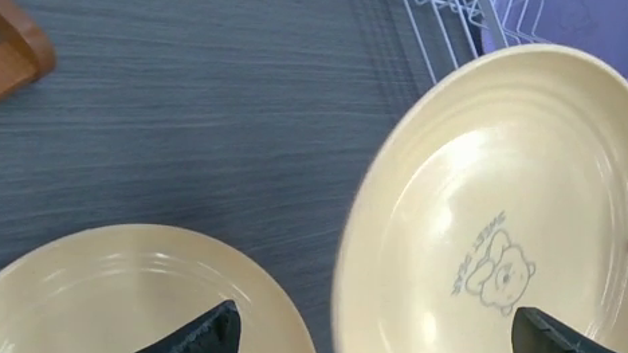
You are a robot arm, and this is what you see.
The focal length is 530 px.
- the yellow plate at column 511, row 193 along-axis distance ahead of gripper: 9.4cm
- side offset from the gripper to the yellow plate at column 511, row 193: right 6.0cm
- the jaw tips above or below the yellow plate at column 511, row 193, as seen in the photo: below
